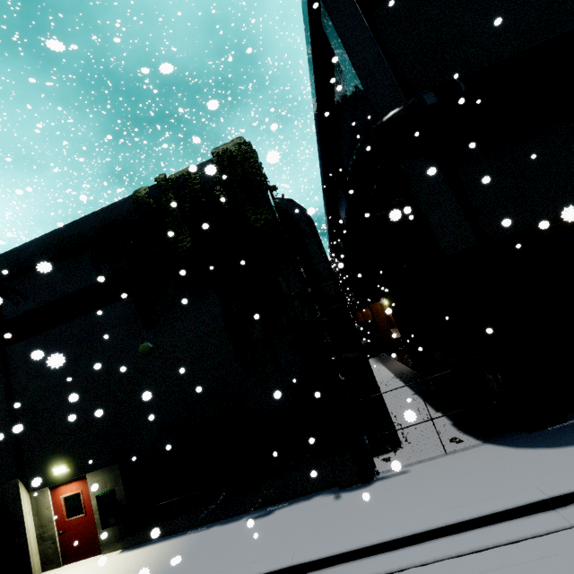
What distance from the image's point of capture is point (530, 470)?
6.03 m

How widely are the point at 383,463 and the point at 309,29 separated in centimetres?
1531

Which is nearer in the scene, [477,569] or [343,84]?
[477,569]

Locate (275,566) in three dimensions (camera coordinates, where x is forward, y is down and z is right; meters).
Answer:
(5.86, 5.71, -0.23)

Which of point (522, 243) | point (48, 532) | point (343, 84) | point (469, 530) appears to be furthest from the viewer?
point (343, 84)

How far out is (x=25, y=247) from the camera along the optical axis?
35.1ft

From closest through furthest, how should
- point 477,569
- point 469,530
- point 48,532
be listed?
1. point 477,569
2. point 469,530
3. point 48,532

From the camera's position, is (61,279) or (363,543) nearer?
(363,543)

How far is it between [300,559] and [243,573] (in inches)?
50.8

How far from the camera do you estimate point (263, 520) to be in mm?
7668

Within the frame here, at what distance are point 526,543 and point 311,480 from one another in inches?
191

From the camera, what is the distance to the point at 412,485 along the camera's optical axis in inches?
272

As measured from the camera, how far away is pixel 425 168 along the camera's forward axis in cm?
861

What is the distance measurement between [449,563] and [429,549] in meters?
0.39

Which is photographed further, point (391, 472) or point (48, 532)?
point (48, 532)

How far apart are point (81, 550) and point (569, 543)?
41.5ft

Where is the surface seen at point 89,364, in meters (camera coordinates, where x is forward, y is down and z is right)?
(9.85, 2.66, -6.79)

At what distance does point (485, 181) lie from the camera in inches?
266

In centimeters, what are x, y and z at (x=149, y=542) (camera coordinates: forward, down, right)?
(867, 771, -416)

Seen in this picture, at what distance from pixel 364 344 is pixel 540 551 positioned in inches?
1028

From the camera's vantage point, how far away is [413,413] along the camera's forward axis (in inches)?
126

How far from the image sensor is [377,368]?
23500mm

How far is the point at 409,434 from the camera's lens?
9.58 metres
